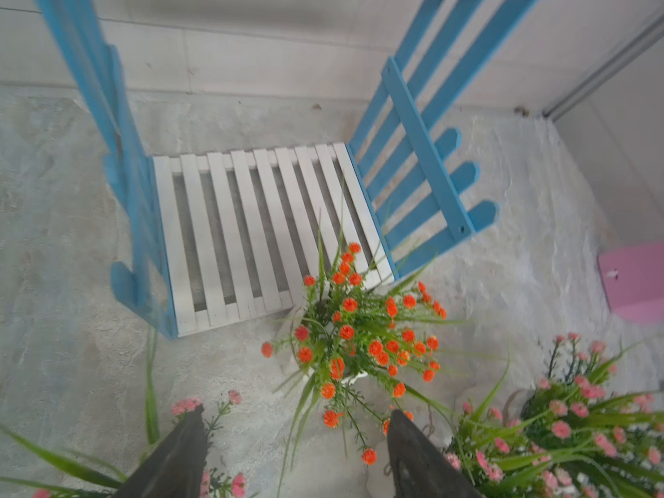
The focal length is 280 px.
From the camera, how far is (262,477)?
0.854 ft

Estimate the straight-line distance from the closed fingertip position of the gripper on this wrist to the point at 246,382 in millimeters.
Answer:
221

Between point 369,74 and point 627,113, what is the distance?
1.759 feet

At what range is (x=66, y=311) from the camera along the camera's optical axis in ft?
0.82

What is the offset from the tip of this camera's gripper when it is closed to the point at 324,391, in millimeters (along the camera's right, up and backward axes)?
(4, -42, -103)

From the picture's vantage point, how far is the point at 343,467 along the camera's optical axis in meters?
0.29

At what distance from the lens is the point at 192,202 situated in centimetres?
32.3

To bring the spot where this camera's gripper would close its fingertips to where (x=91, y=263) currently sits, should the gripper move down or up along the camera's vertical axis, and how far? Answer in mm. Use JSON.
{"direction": "up", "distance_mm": 38}

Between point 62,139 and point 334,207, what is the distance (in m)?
0.35

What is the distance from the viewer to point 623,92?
24.89 inches

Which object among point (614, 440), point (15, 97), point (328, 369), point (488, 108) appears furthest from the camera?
point (488, 108)

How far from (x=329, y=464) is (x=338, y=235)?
0.796ft

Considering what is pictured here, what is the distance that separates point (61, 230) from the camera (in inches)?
10.76

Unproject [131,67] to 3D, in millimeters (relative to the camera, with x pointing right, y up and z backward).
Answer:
(-275, 232, -358)

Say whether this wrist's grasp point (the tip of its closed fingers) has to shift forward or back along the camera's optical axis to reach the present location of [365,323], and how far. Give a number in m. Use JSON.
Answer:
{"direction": "forward", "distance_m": 0.116}

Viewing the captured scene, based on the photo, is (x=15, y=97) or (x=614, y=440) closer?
(x=614, y=440)

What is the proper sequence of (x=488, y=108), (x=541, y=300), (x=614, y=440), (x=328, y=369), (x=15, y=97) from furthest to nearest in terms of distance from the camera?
(x=488, y=108)
(x=541, y=300)
(x=15, y=97)
(x=614, y=440)
(x=328, y=369)

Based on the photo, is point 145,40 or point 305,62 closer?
point 145,40

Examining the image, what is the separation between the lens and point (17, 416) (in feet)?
0.69

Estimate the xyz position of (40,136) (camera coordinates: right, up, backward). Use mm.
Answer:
(-352, 128, -301)

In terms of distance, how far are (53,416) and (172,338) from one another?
113 mm

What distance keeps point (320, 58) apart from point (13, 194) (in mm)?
434

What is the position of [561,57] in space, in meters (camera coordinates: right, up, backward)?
(0.418, 0.330, -0.575)

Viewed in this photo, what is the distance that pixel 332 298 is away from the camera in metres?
0.22

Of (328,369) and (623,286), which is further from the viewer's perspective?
(623,286)

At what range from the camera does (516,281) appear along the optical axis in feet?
1.52

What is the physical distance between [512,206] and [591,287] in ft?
0.58
